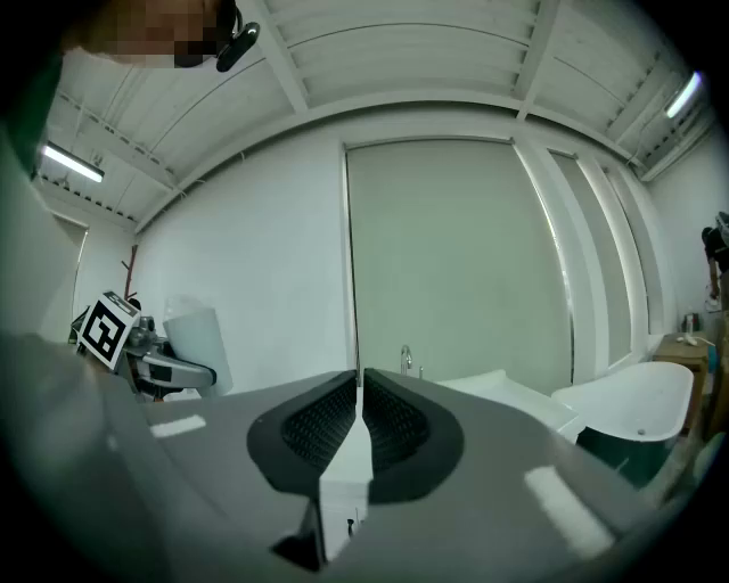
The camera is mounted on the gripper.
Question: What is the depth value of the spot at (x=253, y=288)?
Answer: 108.9 centimeters or so.

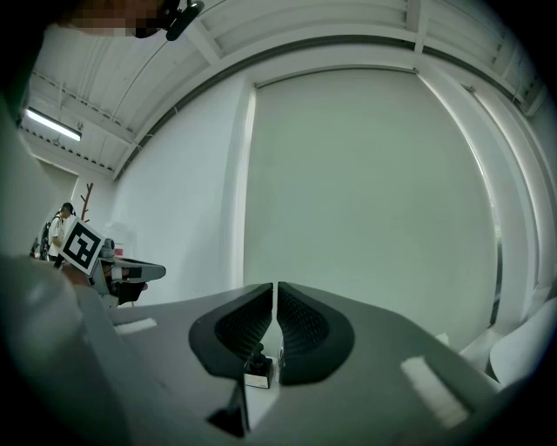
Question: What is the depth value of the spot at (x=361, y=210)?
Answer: 44.9 centimeters or so.

